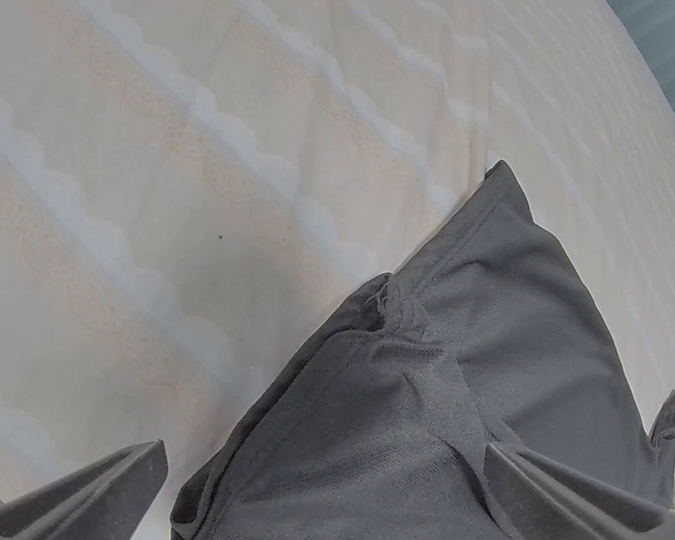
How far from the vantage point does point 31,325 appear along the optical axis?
10.4cm

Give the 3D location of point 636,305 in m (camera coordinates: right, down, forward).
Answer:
(0.340, 0.037, 0.323)

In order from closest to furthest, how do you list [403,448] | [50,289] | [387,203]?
[50,289], [403,448], [387,203]

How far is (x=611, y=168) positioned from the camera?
353 millimetres

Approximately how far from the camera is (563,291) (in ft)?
0.760

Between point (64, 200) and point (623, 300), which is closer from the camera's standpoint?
point (64, 200)

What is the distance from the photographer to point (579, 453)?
226mm

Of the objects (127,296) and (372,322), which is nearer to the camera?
(127,296)

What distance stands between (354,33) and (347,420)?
233 mm

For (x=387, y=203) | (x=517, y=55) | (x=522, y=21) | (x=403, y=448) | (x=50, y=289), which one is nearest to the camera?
(x=50, y=289)

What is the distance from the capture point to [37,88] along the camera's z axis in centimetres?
11.7

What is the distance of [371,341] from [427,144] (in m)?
0.130

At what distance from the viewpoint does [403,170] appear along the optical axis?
0.198m

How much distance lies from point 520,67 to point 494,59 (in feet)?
0.151

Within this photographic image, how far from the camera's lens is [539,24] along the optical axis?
361mm

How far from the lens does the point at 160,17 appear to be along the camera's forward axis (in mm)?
151

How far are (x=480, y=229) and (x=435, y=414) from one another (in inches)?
4.31

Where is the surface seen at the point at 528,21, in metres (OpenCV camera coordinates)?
(0.238, -0.308, 0.347)

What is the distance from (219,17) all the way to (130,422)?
0.210 m

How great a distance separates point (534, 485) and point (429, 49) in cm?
27.9

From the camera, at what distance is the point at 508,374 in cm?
19.9

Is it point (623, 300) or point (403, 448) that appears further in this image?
point (623, 300)

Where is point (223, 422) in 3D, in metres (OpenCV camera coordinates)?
(-0.046, 0.062, 0.131)
